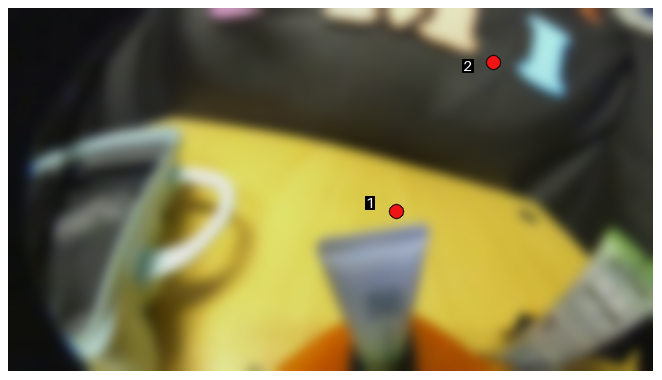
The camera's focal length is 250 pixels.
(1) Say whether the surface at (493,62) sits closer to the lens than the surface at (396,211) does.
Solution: no
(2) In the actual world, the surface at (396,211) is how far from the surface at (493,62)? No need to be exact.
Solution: 44 cm
